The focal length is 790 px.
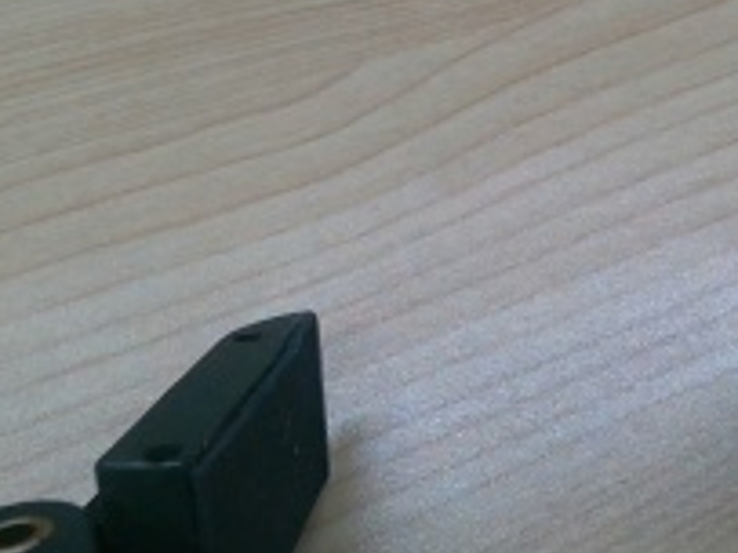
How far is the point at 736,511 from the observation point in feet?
0.324

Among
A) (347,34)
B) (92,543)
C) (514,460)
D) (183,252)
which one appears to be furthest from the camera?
(347,34)

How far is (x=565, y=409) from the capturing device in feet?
0.362

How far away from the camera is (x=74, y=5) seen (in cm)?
16.8

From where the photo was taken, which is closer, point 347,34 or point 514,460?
point 514,460

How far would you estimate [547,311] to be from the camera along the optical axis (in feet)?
0.389

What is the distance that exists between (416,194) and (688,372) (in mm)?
53

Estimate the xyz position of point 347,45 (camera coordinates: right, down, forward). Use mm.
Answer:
(-3, -43, 153)

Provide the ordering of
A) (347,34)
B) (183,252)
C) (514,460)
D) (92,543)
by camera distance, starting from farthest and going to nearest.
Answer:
(347,34), (183,252), (514,460), (92,543)

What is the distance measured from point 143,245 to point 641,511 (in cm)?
8.8

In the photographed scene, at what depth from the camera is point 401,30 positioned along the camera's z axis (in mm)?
154

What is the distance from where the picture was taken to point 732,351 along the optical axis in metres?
0.111

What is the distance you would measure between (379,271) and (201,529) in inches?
2.63

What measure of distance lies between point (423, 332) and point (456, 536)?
31 mm

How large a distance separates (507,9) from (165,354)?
0.090 meters

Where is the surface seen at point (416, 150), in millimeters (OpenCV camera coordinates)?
(9, -21, 138)

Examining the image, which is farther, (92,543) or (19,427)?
(19,427)

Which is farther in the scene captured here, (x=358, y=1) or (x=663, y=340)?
(x=358, y=1)

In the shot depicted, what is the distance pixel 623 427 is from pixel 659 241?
0.033 meters

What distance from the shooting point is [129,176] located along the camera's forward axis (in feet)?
0.469

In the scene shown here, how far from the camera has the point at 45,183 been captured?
0.474 feet

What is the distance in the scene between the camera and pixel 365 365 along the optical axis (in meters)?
0.119

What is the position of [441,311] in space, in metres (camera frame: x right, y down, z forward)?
(0.011, 0.005, 0.121)
